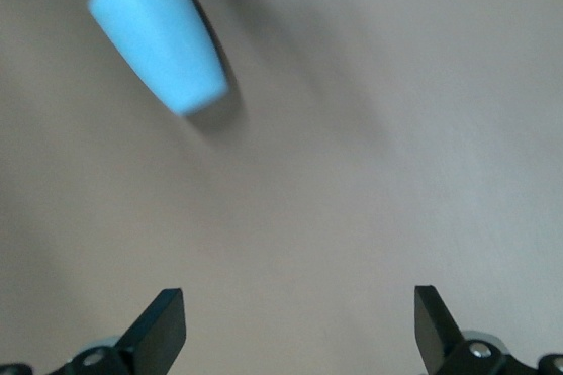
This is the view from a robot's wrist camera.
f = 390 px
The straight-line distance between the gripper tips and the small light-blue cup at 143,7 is 26.0cm.
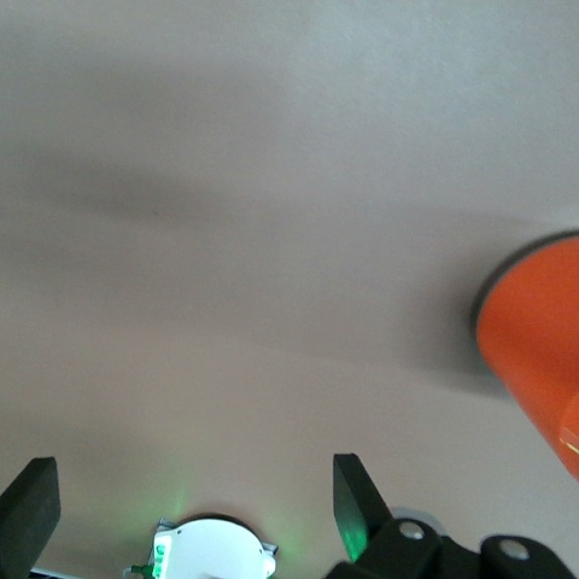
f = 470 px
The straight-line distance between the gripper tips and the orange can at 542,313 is 37.2cm.
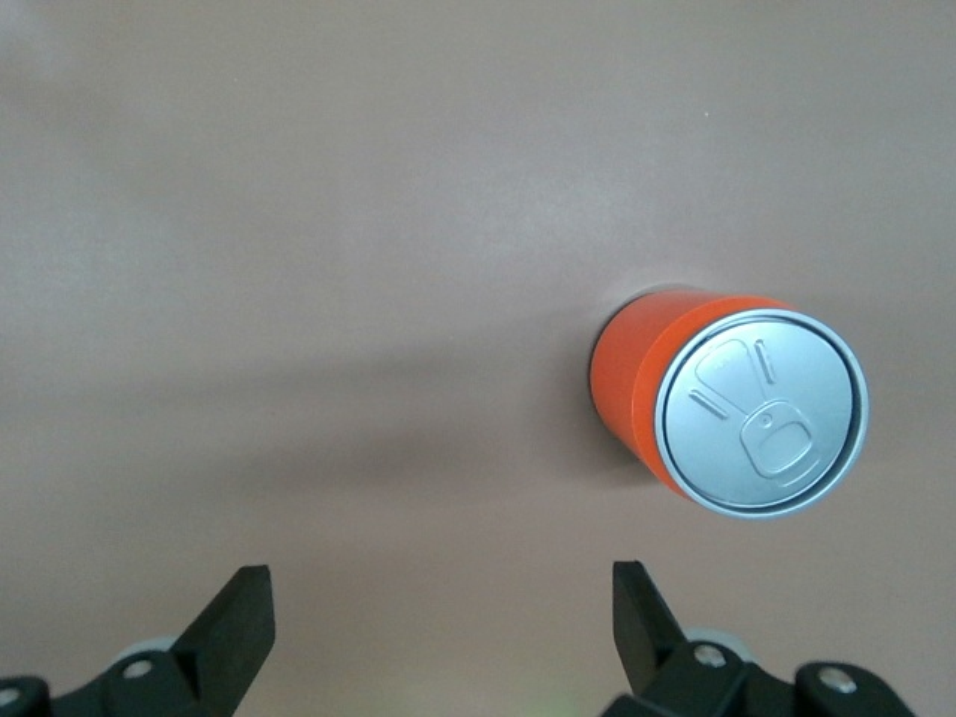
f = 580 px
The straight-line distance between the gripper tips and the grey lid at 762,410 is 35.2cm.
